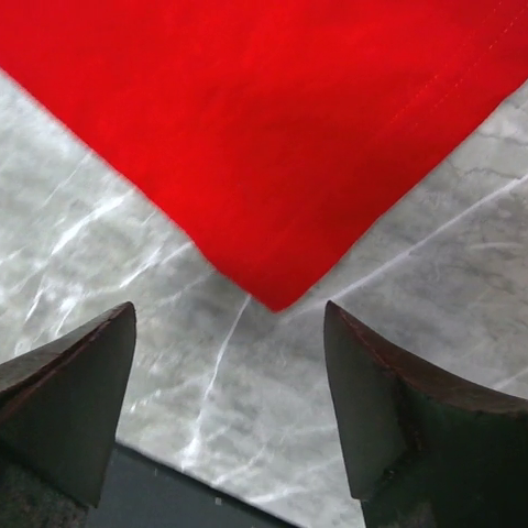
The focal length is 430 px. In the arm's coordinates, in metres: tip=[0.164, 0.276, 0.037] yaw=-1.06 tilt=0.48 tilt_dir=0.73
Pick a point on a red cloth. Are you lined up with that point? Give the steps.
Red cloth: pixel (274, 121)
Spot straight below the gripper: (238, 282)
Gap right in the image ~ 0.014 m
Gap up in the image ~ 0.061 m
Image right, in the arm's axes = (cos(yaw), sin(yaw)) = (cos(-1.06), sin(-1.06)) = (0.489, -0.872)
Image up, in the arm's axes = (-sin(yaw), cos(yaw)) = (0.872, 0.489)
Move = gap right * image right + gap up * image up = 0.014 * (0.489, -0.872) + 0.061 * (0.872, 0.489) = (0.060, 0.018) m
Goal = tip + move = (0.164, 0.276) + (0.060, 0.018) = (0.224, 0.294) m
Distance to move = sqrt(0.060**2 + 0.018**2) = 0.063 m
Lined up (within 0.02 m)? 0.063 >= 0.02, so no
